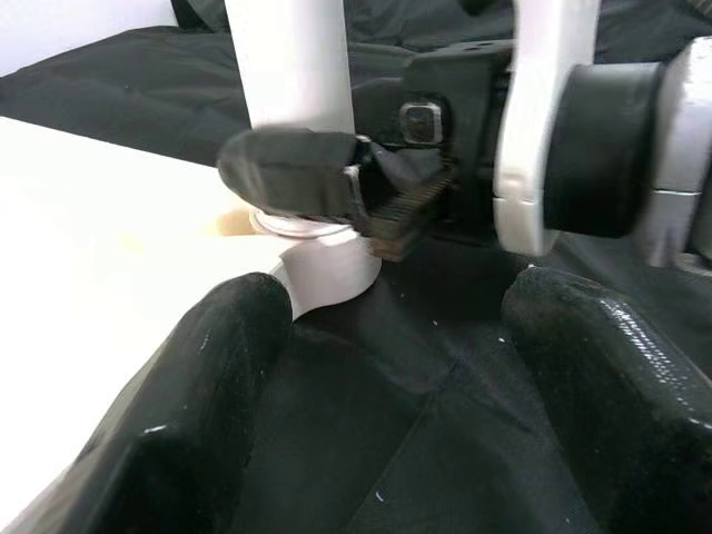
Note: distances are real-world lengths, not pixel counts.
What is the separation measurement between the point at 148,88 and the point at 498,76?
361mm

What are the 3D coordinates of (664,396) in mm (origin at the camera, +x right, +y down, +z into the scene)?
(39, 17, 57)

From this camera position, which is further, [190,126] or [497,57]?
[190,126]

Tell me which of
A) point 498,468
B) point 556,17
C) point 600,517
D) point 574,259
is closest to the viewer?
point 600,517

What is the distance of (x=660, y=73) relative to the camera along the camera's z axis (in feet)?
0.319

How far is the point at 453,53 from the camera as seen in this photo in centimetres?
11.5

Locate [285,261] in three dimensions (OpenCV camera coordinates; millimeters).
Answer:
(-27, -1, 158)

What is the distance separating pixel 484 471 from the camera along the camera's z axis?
0.468 feet

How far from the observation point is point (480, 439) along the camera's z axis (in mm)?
151

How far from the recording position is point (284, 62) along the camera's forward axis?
0.413ft

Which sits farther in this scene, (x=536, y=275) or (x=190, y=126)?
(x=190, y=126)

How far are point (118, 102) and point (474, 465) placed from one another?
37.4 centimetres

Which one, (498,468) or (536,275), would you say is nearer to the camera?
(536,275)

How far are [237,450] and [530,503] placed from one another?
0.347 feet

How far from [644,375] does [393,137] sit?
89 millimetres

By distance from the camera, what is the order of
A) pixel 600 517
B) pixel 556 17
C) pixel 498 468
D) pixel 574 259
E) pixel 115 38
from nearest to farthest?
pixel 600 517, pixel 556 17, pixel 498 468, pixel 574 259, pixel 115 38

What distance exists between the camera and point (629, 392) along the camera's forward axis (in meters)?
0.061

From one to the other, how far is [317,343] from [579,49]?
13.6cm

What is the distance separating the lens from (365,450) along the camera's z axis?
5.94 inches

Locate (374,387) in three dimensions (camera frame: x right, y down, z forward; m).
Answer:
(0.005, 0.046, 0.170)

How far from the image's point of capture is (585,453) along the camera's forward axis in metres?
0.070

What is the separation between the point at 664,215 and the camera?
0.323 ft

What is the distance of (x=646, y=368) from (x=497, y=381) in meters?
0.112
